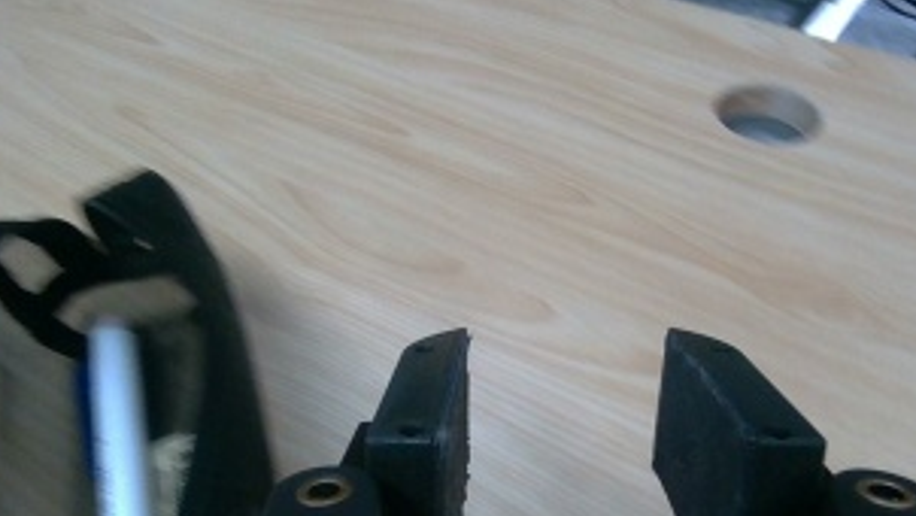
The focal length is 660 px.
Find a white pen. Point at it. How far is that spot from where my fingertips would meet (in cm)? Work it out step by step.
Where the fingertips would meet: pixel (551, 396), depth ≈ 11.2 cm
White pen: pixel (125, 450), depth ≈ 19.8 cm
Forward = object depth - fingertip depth = 19.8 - 11.2 = 8.6 cm
Right of the fingertips ≈ -12.1 cm
Down from the fingertips ≈ 2.2 cm
Straight-line distance = √(forward² + right² + down²) = √(8.6² + (-12.1)² + 2.2²) = 15.0 cm
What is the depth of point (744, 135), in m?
0.310
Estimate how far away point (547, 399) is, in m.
0.222
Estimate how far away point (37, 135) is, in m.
0.323
